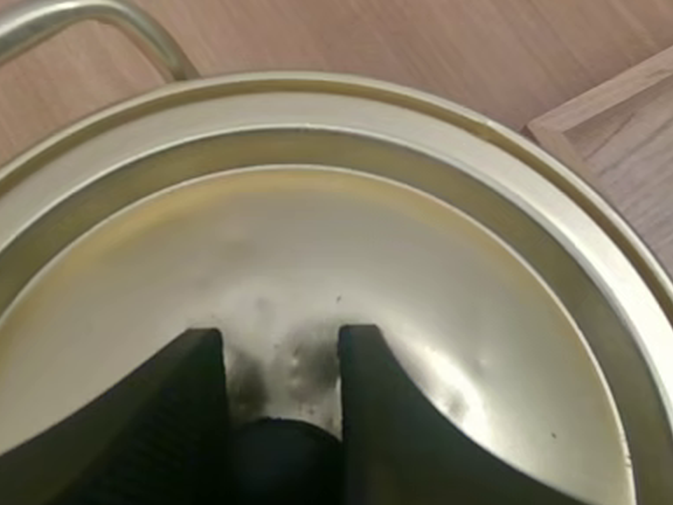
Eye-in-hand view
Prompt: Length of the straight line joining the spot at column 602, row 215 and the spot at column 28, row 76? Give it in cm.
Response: 17.3 centimetres

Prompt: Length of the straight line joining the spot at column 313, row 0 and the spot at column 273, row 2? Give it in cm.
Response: 1.3 centimetres

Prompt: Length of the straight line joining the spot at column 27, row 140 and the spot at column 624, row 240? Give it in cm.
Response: 16.8 centimetres

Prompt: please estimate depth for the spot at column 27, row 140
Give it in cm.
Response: 20.3 centimetres

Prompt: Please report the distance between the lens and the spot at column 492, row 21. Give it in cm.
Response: 21.6 centimetres

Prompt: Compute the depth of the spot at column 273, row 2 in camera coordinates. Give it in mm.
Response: 217 millimetres

